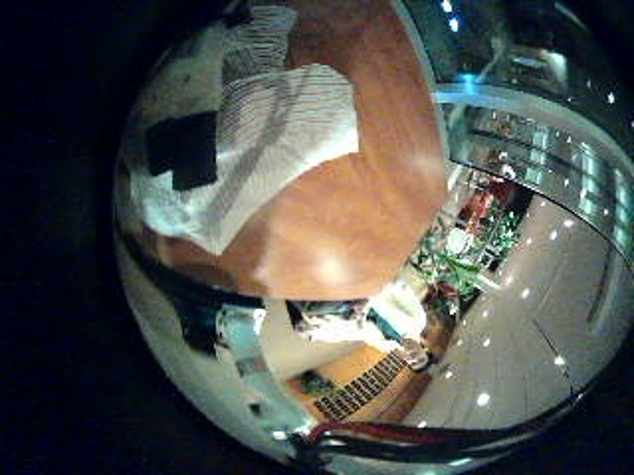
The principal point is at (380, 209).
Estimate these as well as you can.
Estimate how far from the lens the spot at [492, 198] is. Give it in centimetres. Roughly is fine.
It's about 389 cm away.
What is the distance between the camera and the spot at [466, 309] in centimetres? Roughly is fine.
The depth is 508 cm.
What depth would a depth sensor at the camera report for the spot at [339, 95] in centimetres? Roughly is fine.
It's roughly 19 cm from the lens.
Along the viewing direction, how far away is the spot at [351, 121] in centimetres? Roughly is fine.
22 cm, roughly.
